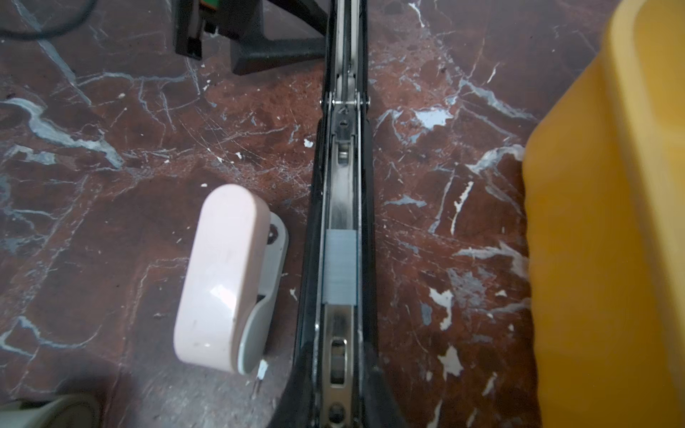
(1) Which side of the frame should the arm head for if it wants to avoid the pink mini stapler at pixel (226, 282): left or right?
Solution: right
(2) With x increasing rightward, is the step dx from the pink mini stapler at pixel (226, 282) to the image centre positive?
Solution: yes
